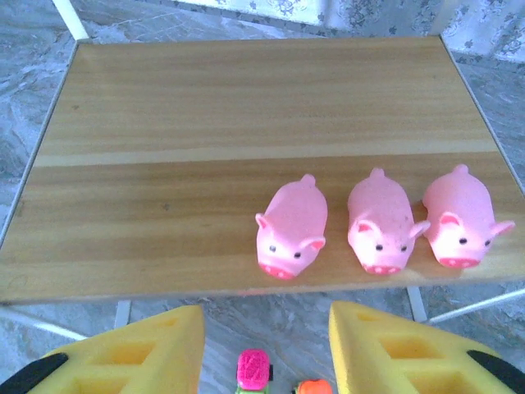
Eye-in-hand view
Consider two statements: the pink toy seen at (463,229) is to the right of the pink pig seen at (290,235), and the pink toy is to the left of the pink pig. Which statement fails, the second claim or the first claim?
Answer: The second claim
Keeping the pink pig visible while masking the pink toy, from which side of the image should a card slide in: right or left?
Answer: Right
